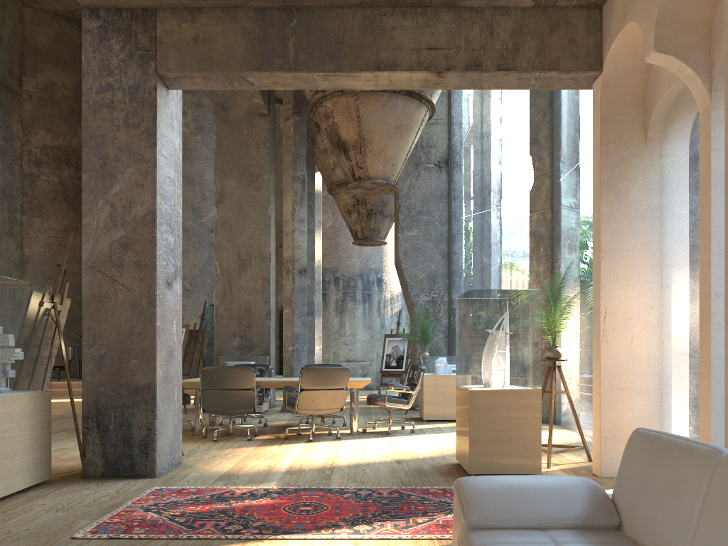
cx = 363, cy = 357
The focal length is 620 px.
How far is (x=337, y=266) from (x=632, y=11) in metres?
14.3

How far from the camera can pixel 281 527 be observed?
360 cm

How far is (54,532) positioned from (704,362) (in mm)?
4256

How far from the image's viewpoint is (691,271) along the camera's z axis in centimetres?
2796

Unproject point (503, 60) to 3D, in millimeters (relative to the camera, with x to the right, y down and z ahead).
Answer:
(1142, -2432, 5109)

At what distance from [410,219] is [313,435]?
531 cm

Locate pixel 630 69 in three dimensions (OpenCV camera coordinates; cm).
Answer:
(217, -235, 509)

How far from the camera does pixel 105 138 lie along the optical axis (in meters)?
5.12

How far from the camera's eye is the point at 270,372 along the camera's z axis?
9.31 m

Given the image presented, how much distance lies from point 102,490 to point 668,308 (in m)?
28.8

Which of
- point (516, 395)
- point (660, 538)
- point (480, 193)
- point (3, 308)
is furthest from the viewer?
point (480, 193)

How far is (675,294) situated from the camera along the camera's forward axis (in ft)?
93.7

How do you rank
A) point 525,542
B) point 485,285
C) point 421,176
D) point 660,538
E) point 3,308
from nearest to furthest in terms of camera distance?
point 660,538 → point 525,542 → point 421,176 → point 485,285 → point 3,308

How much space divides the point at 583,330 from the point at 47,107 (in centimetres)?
2107

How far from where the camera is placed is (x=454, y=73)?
513cm

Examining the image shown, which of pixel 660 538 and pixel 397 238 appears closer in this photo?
pixel 660 538

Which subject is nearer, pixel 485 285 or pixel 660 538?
pixel 660 538

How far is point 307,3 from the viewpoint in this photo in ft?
16.6

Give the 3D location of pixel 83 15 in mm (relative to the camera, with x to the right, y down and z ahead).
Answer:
(-2298, -2804, 5119)

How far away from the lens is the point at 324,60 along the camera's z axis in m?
5.11

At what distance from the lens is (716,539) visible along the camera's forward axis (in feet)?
5.48

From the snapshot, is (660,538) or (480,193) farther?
(480,193)

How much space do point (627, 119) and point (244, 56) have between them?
320cm
